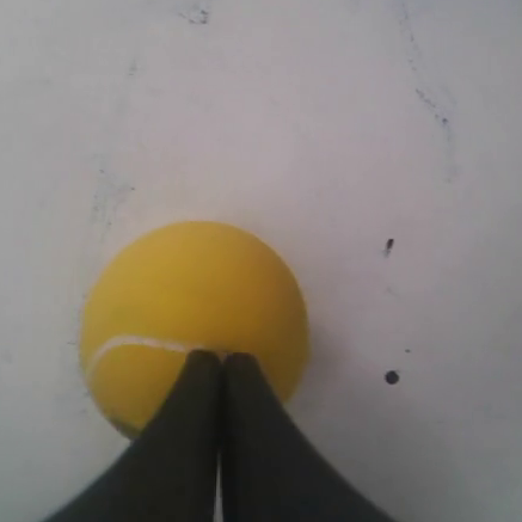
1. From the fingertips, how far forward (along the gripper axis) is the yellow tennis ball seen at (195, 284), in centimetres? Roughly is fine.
2
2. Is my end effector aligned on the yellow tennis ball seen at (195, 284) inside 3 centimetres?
yes
